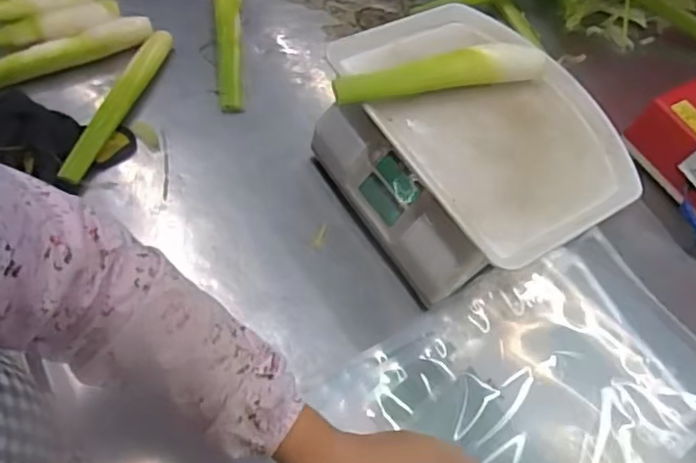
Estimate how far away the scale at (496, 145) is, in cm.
64.2
